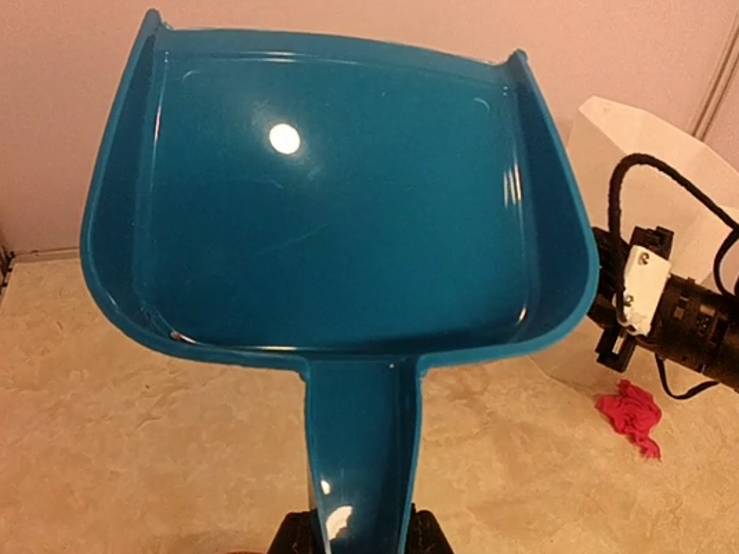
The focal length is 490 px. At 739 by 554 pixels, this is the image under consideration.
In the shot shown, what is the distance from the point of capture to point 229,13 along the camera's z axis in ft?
1.500

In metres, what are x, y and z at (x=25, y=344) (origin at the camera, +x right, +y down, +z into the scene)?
(-0.386, 0.074, 0.450)

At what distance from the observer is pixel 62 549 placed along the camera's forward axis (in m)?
0.308

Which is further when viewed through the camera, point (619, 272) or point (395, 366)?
point (619, 272)

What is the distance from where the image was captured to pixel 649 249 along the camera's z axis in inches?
9.94

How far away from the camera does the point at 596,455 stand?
0.477m

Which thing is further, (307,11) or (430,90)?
(307,11)

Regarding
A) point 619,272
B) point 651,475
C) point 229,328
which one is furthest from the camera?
point 651,475

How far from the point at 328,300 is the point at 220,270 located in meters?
0.026

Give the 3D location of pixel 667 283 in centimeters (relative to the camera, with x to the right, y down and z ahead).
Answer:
(19.3, 0.3, 27.6)

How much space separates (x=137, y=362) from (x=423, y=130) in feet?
1.451

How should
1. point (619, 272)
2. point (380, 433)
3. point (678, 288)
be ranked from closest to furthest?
point (380, 433), point (619, 272), point (678, 288)

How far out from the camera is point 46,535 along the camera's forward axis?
31.2cm

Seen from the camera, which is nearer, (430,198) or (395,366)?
(395,366)

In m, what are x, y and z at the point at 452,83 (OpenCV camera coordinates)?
(0.026, -0.060, 0.143)

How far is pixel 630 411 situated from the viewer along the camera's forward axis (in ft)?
1.713

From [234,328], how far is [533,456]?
0.449 m

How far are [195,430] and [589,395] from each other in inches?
17.64

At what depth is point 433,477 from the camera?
0.434m

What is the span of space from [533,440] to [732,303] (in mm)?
282

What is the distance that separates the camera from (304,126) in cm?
12.8

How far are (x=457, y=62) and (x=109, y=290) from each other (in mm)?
124

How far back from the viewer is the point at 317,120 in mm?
130
